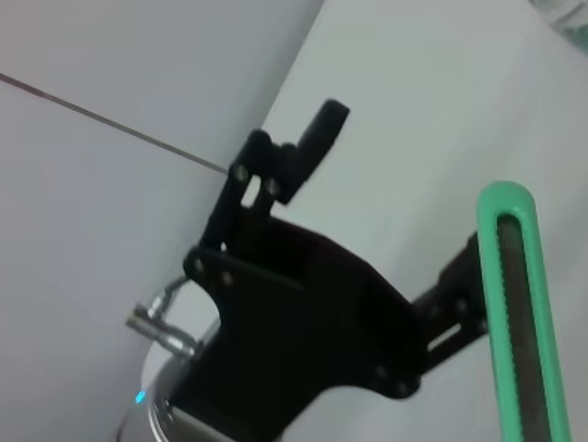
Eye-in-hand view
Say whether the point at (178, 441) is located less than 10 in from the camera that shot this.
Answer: No.
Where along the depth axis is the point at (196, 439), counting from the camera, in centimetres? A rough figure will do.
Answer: The z-distance from the camera to the point at (196, 439) is 36 cm.
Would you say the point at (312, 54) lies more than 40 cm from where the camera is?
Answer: Yes.
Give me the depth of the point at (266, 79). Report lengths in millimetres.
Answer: The point at (266, 79) is at a depth of 777 mm.
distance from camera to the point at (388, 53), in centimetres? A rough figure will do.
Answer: The camera sees the point at (388, 53) at a depth of 64 cm.
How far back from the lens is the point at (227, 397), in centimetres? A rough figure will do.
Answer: The estimated depth of the point at (227, 397) from the camera is 35 cm.
